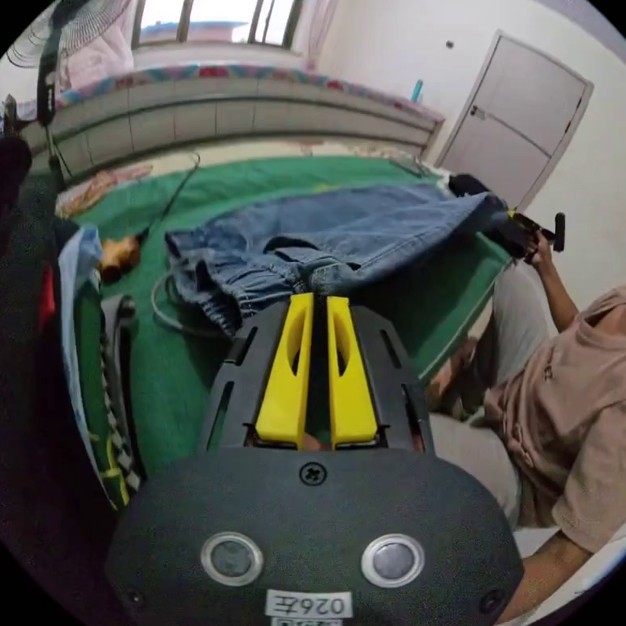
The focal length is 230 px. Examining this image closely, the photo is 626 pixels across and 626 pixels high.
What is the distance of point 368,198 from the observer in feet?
1.789

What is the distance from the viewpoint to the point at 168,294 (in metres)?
0.287

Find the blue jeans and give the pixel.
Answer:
[333, 237]

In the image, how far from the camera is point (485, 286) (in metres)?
0.462

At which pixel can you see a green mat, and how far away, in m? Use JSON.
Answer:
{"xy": [173, 382], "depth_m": 0.232}

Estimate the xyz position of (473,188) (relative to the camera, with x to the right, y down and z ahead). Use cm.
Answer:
(68.8, -52.4, 72.3)

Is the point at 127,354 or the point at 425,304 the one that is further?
the point at 425,304

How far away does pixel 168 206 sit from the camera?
387mm

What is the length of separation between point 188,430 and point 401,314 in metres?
0.336

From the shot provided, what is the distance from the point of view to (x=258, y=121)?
0.928m

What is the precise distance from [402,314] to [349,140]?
1650mm

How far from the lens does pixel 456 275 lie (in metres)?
0.447

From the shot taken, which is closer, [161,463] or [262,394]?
[262,394]

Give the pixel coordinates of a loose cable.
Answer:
(157, 310)

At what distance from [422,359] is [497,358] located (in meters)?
0.332

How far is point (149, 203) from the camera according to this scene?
37.2 cm

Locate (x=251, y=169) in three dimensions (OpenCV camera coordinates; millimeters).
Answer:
(-169, -386, 523)

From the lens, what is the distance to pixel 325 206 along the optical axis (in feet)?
1.556

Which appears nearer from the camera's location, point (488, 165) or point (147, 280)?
point (147, 280)

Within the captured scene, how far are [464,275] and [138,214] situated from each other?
2.430 feet
